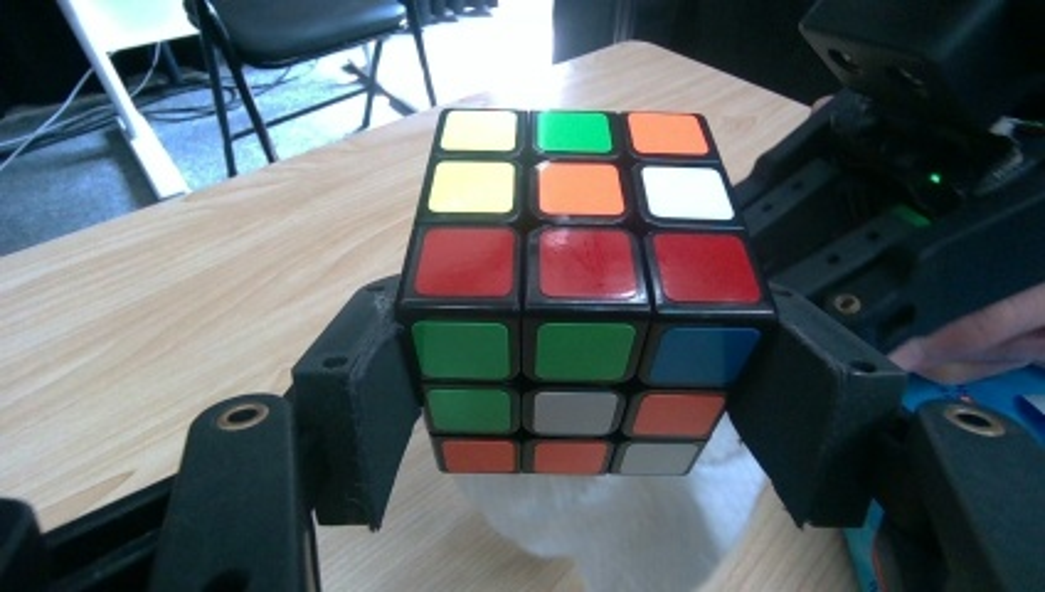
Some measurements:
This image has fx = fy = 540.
the scrambled puzzle cube near [585, 314] - width ... 5.2cm.
depth to the scrambled puzzle cube near [585, 314] ... 7.3cm.
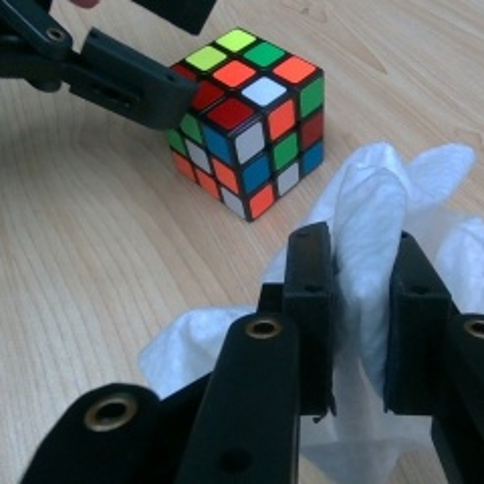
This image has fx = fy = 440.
depth to the scrambled puzzle cube near [247, 138] ... 17.7cm.
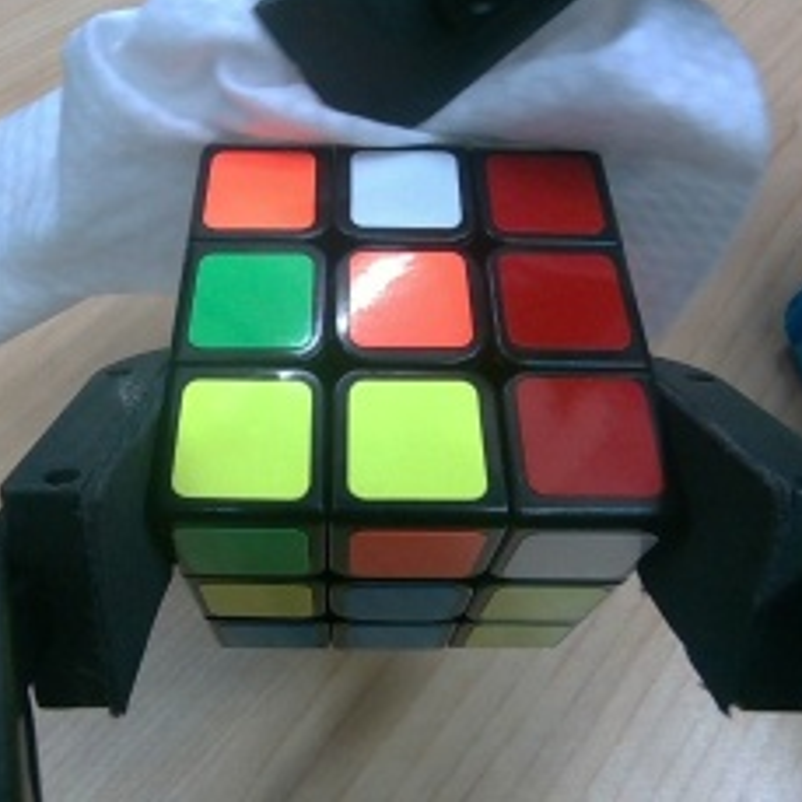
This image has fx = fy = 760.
depth to the white tissue near [632, 85] ... 9.7cm.
